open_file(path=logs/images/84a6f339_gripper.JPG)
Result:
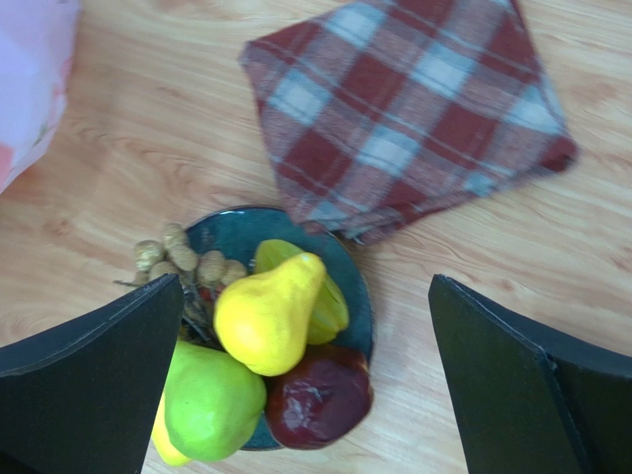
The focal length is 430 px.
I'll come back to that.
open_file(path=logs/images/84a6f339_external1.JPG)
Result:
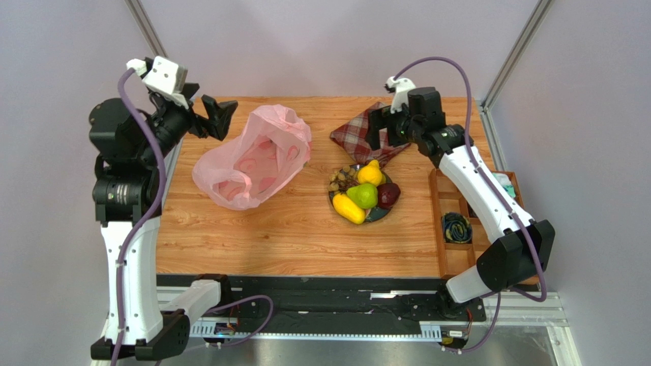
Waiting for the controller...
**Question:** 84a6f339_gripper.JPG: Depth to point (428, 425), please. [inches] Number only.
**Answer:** 14.8

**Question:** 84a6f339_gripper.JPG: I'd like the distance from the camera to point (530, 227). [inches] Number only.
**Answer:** 15.1

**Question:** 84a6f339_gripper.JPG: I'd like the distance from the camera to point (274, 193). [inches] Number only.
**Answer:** 16.0

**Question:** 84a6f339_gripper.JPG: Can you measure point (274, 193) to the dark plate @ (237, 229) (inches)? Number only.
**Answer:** 2.0

